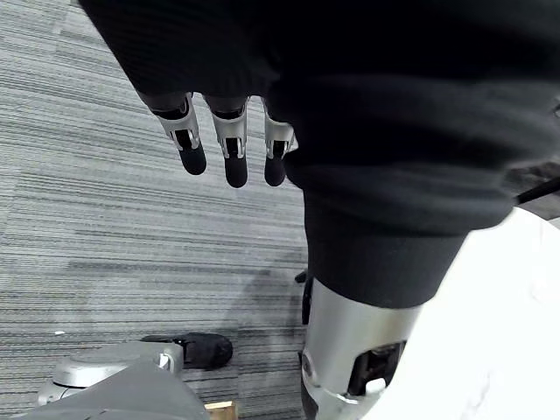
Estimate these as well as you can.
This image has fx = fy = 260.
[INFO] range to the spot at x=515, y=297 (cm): 45.5
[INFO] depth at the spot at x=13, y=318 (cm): 47.7
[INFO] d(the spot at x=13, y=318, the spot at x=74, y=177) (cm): 30.7
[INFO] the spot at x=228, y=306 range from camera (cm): 62.3
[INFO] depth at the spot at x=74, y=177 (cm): 59.4
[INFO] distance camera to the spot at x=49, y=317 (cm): 49.8
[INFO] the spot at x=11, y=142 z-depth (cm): 57.0
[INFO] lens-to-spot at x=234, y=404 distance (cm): 56.1
